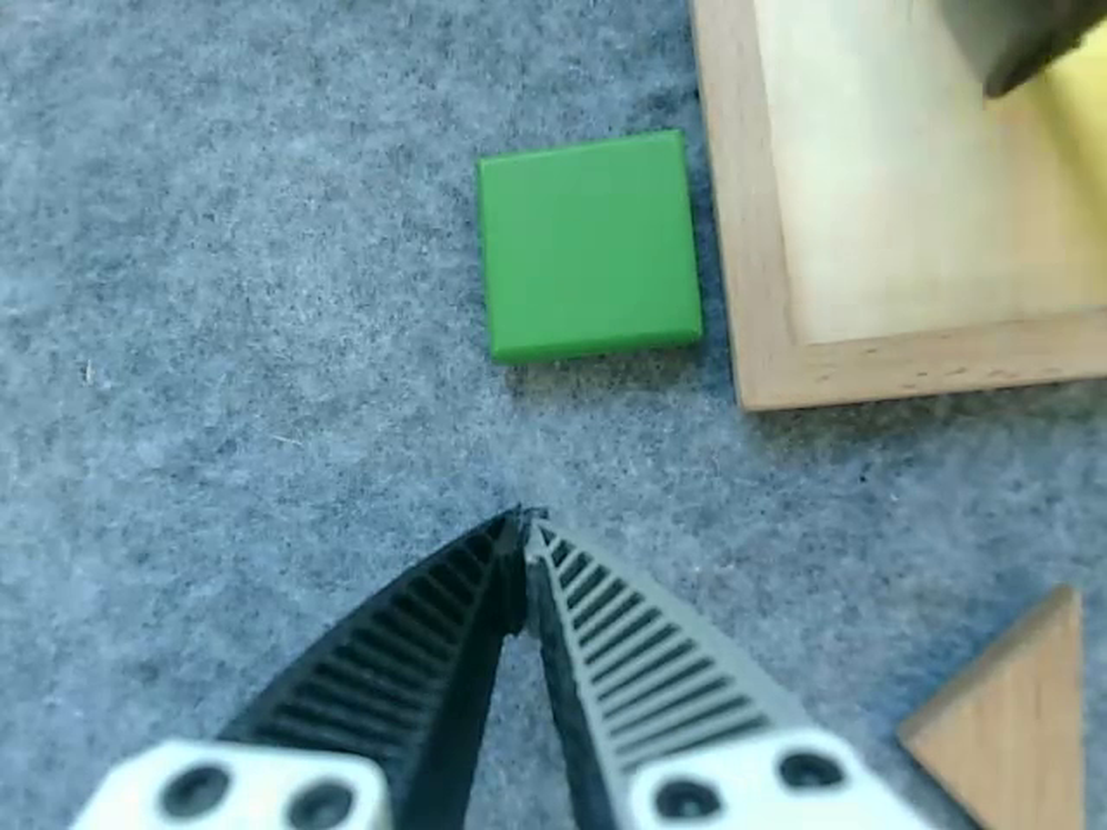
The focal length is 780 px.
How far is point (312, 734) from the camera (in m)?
0.082
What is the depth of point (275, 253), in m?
0.141
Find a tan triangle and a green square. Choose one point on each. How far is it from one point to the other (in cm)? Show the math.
Tan triangle: pixel (997, 735), depth ~ 11.3 cm
Green square: pixel (585, 223), depth ~ 12.4 cm
Difference in the image plane ~ 9.7 cm
Depth difference = 12.4 - 11.3 = 1.1 cm
Distance = sqrt(difference in the image plane**2 + depth difference**2) = sqrt(9.7**2 + 1.1**2) = 9.8 cm
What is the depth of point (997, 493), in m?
0.122
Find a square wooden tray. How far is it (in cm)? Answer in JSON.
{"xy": [912, 229], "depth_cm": 12.5}
